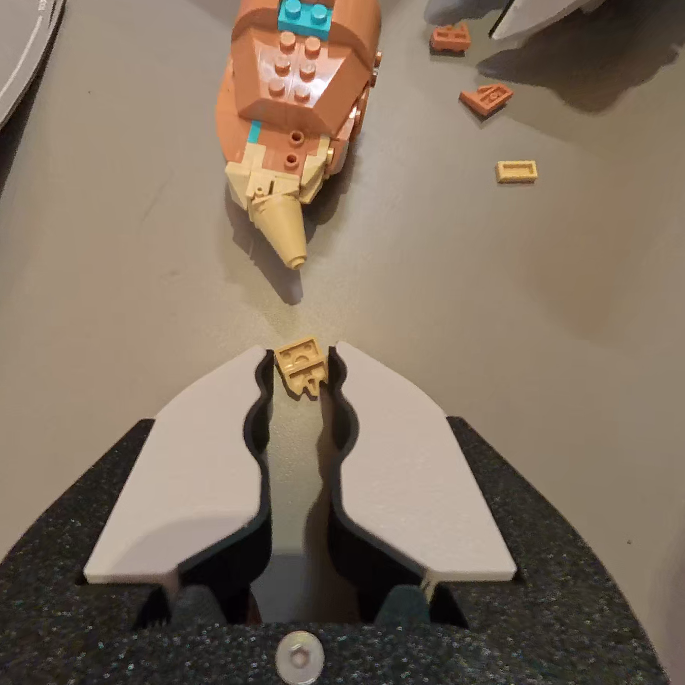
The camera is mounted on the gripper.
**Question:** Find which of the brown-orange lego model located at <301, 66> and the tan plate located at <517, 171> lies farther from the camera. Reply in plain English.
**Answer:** Looking at the brown-orange lego model located at <301, 66> and the tan plate located at <517, 171>, the one further back is the tan plate.

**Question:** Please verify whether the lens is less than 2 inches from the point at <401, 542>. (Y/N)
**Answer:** N

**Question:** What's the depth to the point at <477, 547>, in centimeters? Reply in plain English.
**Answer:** Along the camera's viewing axis, the point at <477, 547> is 6.6 centimeters out.

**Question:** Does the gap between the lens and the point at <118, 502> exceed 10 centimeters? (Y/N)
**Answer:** N

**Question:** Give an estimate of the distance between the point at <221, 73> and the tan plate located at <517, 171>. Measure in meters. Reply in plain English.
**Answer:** Taking depth into account, the point at <221, 73> and the tan plate located at <517, 171> are 0.131 meters apart.

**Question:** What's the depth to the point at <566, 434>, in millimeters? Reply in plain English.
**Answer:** The point at <566, 434> lies at roughly 156 millimeters from the camera.

